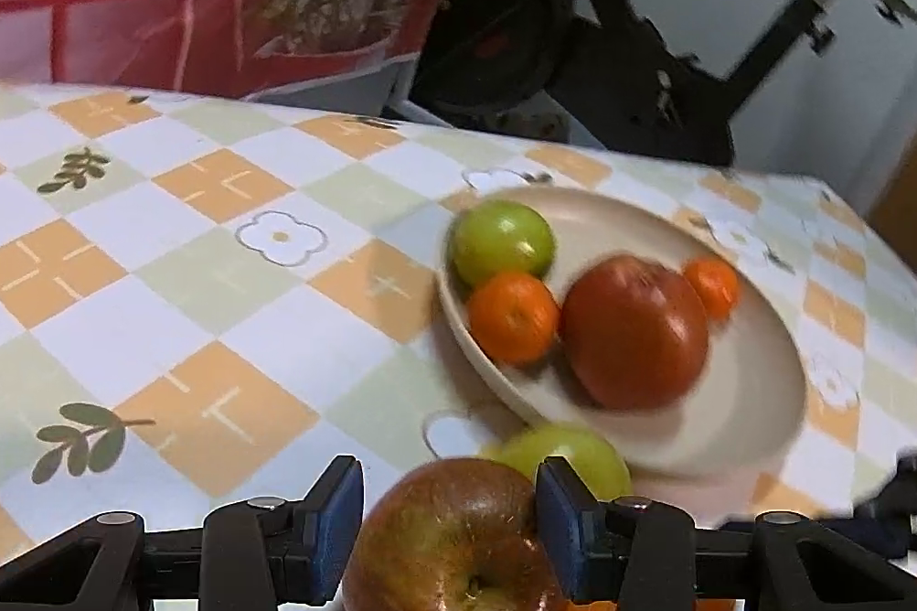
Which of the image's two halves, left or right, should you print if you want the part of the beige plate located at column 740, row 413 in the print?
right
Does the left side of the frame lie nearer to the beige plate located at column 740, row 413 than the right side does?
no
